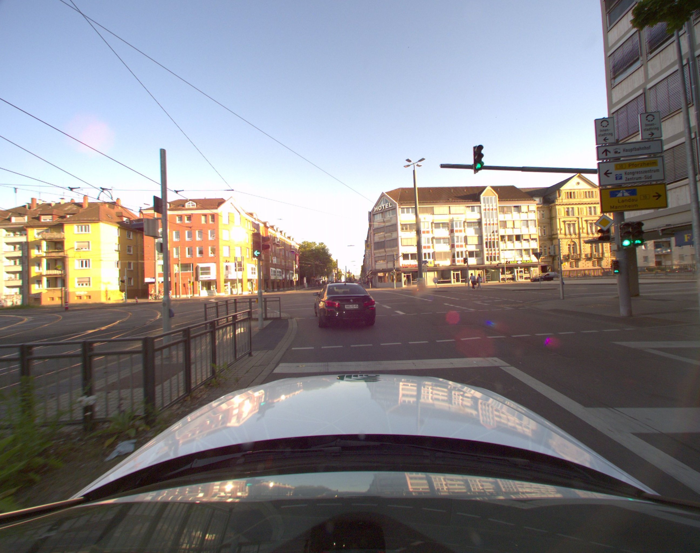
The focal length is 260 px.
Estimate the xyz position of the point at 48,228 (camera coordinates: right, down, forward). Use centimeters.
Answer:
(-5917, -876, 5052)

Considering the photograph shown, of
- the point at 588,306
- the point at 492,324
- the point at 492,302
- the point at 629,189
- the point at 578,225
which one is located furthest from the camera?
the point at 578,225

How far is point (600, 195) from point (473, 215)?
4722 cm

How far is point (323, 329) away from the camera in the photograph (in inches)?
321

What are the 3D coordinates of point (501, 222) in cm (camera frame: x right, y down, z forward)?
(3006, -1065, 5363)

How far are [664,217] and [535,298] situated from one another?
655 cm

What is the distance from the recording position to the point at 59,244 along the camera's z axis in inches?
1990

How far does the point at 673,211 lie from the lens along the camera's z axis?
11421mm

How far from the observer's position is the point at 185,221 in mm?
51435

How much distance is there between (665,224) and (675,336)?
23.7ft

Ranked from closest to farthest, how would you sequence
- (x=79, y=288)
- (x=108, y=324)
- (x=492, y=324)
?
1. (x=492, y=324)
2. (x=108, y=324)
3. (x=79, y=288)

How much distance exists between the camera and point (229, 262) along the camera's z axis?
5277 centimetres

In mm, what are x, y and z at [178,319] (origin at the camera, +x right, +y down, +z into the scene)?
(-8730, 2162, 12985)

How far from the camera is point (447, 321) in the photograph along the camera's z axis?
910 cm

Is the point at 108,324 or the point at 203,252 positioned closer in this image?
the point at 108,324

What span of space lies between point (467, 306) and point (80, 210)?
74.1 meters

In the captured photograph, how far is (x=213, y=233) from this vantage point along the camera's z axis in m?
55.4

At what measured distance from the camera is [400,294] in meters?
23.7

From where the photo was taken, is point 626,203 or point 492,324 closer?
point 492,324

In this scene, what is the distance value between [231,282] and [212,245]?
9.00 meters

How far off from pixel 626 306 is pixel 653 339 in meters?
6.27

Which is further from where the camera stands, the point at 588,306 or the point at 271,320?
the point at 588,306

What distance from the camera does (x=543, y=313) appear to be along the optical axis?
10.5 meters
